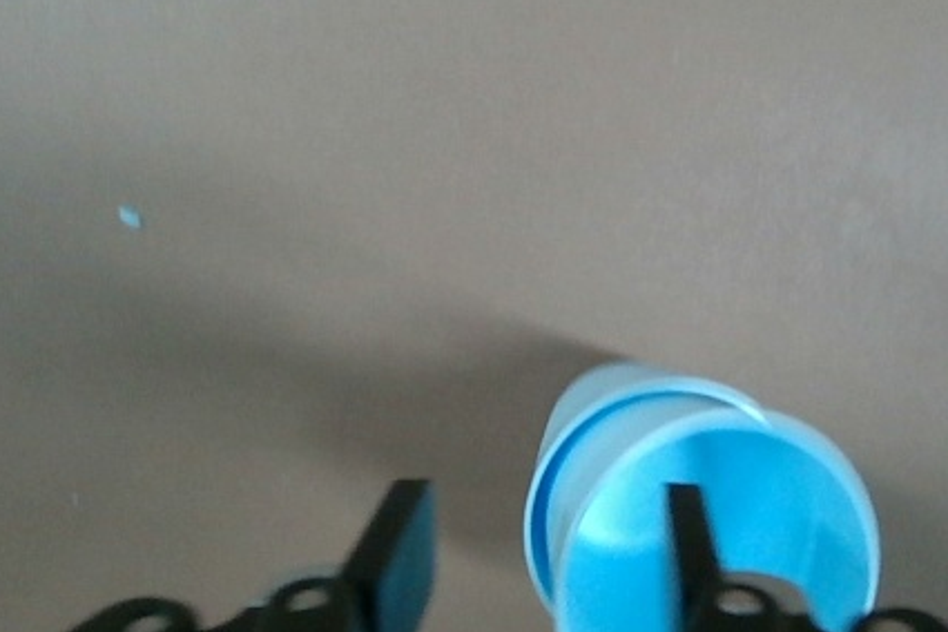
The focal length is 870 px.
How far do the arm's fingertips sit from the cup? Round it. -> 6 cm
